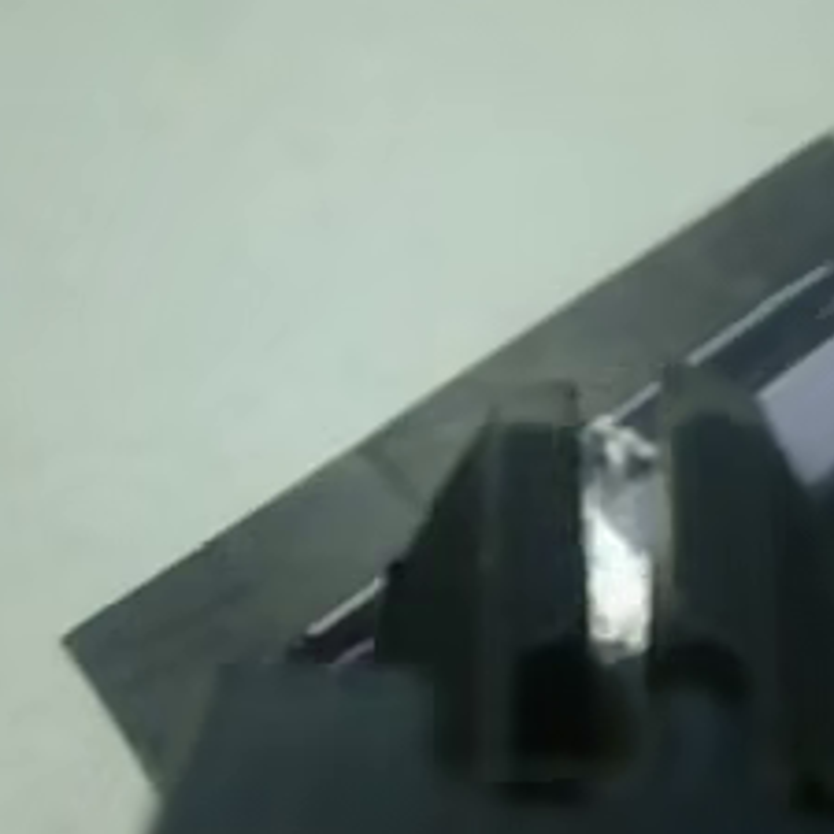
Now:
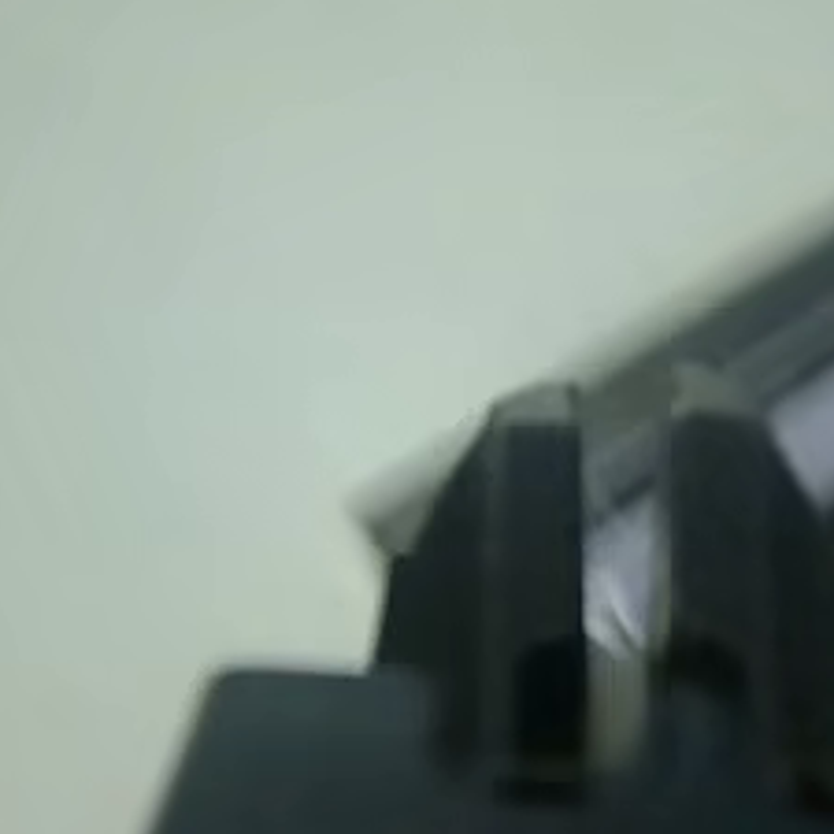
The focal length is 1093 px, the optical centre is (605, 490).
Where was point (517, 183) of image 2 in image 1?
[403, 202]
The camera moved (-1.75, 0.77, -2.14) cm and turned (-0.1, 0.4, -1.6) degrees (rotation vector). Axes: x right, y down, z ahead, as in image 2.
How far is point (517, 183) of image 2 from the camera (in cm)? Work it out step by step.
Match in image 1: (403, 202)
Lens distortion: small
Corrected for the turn = (403, 202) rotated by (0.1, -0.4, 1.6) degrees = (403, 194)
Shift in x = 403 − 517 = -114 px
Pixels from centre = 403 − 605 = -202 px
Depth = (focal length × move right − pixels from centre × move ahead) ÷ shift = (1093 × (-1.75) − (-202) × (-2.14)) ÷ (-114) = (-1912.75 − 432.28) ÷ (-114) = -2345.03 ÷ (-114) = 20.6 cm
